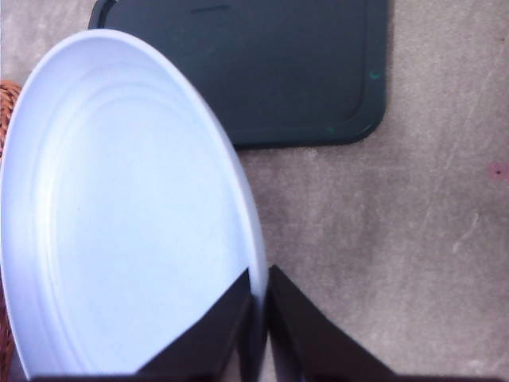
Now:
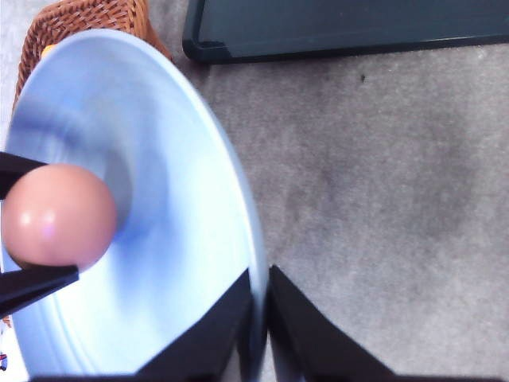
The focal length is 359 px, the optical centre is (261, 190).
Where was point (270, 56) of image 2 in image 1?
hidden
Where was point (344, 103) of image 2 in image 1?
hidden
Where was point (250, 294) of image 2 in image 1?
on the gripper
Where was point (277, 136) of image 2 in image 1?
hidden
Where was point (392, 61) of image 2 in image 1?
[251, 157]
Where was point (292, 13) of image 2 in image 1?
hidden
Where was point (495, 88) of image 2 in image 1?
[325, 179]
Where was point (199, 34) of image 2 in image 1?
hidden
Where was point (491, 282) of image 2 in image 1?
hidden
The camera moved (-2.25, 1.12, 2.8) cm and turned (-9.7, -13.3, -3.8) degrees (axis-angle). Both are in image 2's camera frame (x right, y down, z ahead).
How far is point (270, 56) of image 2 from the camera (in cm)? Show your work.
Same point in image 1: hidden, so can't triangulate
Estimated depth: about 25.5 cm
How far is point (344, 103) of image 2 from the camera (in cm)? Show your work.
Same point in image 1: hidden, so can't triangulate
Estimated depth: about 22.2 cm
